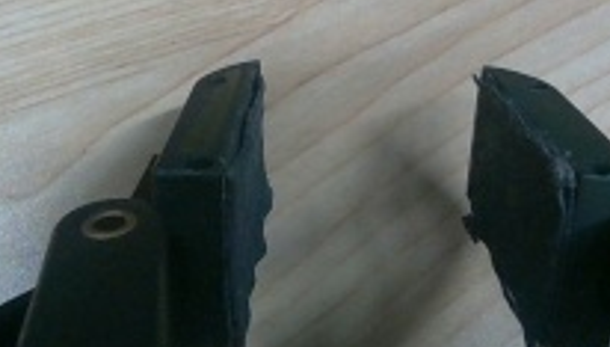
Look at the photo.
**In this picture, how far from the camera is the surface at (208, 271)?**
Estimated at 0.073 metres.

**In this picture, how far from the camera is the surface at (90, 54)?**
Estimated at 0.118 metres.

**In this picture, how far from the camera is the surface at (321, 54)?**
Estimated at 0.124 metres.

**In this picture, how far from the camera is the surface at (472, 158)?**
Estimated at 0.099 metres.

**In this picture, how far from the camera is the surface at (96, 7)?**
Estimated at 0.123 metres.

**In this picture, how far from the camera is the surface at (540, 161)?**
Estimated at 0.074 metres.

